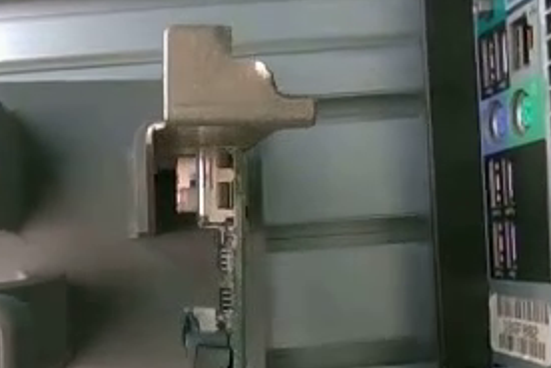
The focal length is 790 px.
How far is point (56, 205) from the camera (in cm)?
24.9
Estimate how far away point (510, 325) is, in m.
0.23
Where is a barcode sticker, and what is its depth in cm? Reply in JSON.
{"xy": [518, 321], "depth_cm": 22.1}
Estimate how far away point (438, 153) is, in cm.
23.6
